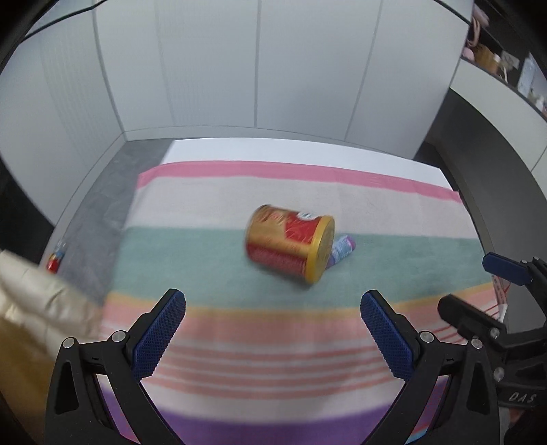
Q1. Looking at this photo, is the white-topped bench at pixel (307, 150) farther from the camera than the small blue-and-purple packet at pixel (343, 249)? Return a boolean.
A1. true

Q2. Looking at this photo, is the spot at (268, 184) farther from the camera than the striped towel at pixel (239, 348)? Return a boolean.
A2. true

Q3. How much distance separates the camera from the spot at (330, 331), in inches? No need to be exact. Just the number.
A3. 7

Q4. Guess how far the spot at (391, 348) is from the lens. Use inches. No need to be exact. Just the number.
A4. 3

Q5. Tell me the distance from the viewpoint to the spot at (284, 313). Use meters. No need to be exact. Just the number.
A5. 0.18

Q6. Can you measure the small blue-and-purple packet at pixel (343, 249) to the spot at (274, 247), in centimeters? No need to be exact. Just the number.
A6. 8

